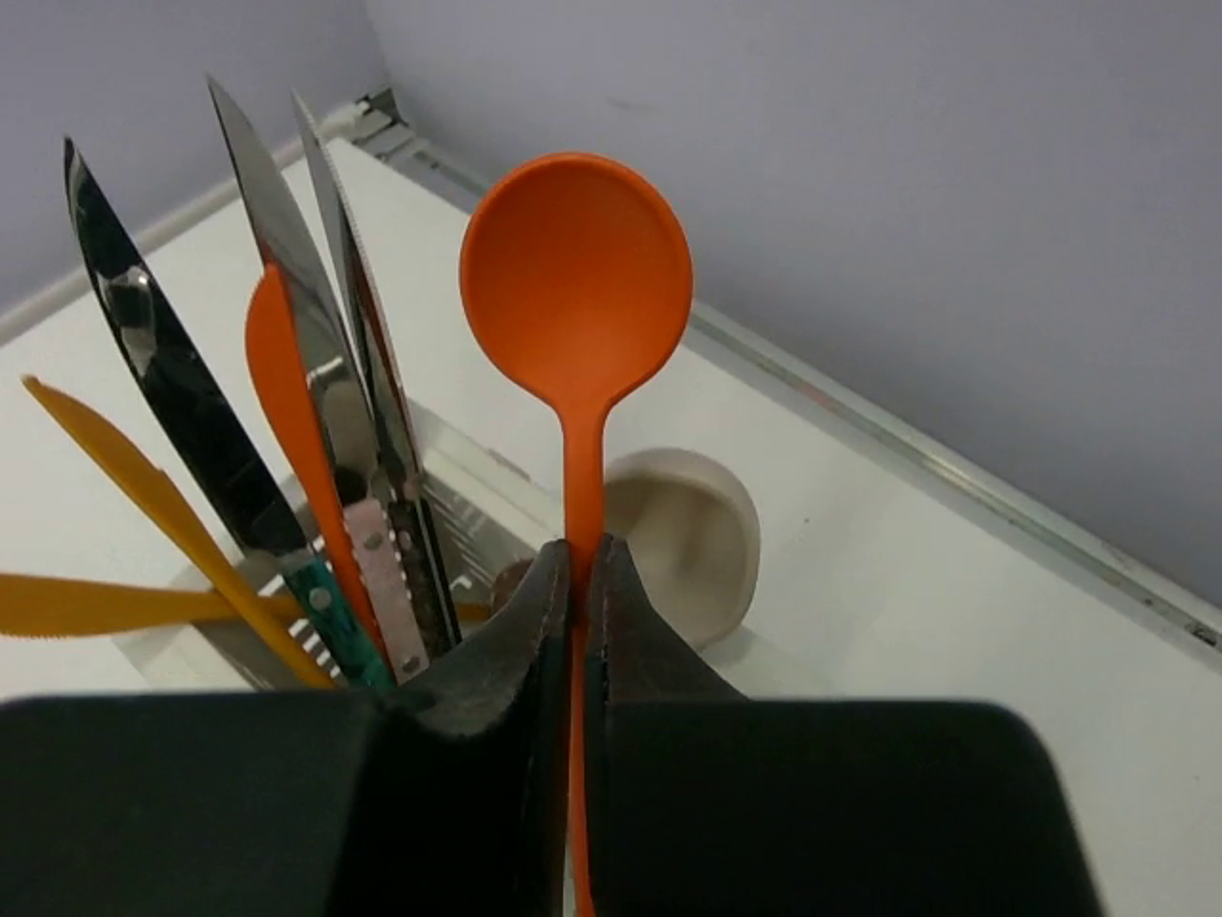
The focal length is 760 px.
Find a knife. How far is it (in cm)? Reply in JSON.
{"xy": [176, 383], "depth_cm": 19.2}
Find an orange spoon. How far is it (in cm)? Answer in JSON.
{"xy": [575, 276], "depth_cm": 13.9}
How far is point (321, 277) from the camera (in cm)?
20.7
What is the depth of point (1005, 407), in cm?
36.3
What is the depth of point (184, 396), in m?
0.19
